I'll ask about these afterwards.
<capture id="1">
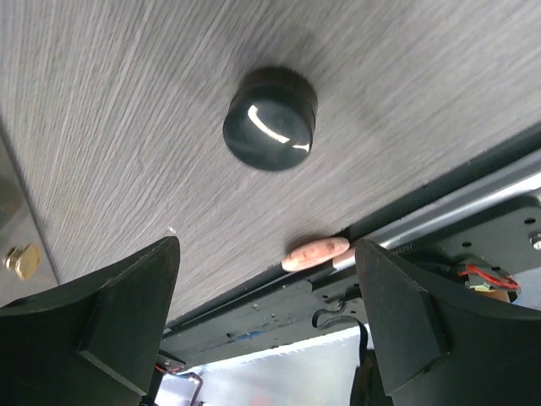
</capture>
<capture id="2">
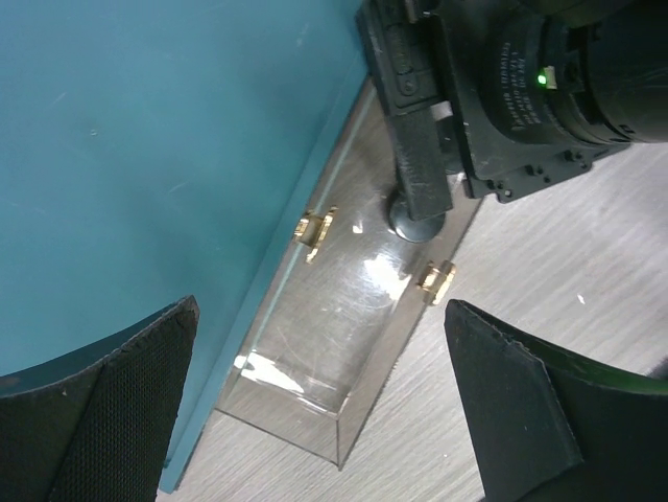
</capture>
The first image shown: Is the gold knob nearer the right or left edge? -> left
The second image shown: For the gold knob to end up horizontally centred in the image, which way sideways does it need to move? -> left
